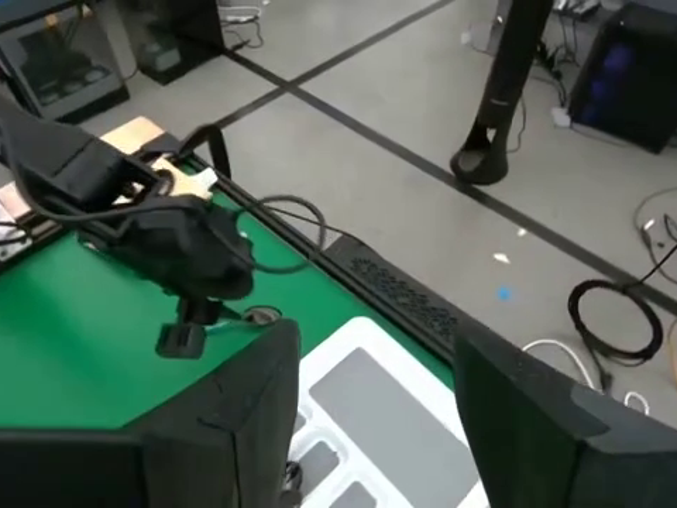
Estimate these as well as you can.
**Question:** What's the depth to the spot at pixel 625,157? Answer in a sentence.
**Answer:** The depth of the spot at pixel 625,157 is 215.5 cm.

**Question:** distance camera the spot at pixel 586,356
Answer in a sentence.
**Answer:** The distance from the camera to the spot at pixel 586,356 is 153.1 cm.

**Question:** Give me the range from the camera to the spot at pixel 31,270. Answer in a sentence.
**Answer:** The distance from the camera to the spot at pixel 31,270 is 68.6 cm.

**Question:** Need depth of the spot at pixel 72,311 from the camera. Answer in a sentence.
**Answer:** The spot at pixel 72,311 sits 64.3 cm from the camera.

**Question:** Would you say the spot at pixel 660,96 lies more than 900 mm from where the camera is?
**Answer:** Yes.

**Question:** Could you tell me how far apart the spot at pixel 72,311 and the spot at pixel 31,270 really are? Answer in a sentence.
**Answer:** The real-world distance between the spot at pixel 72,311 and the spot at pixel 31,270 is approximately 11.4 cm.

